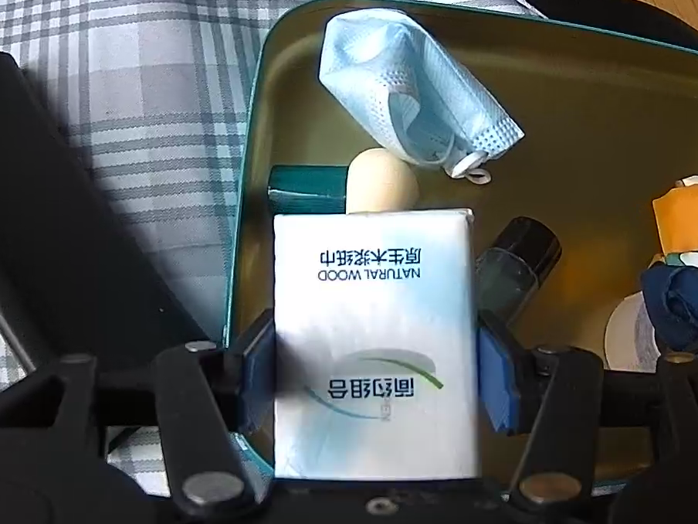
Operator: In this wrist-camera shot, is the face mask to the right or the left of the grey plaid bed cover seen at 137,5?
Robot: right
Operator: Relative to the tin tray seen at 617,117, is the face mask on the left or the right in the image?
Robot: left
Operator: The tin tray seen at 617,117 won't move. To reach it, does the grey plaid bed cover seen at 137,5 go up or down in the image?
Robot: down
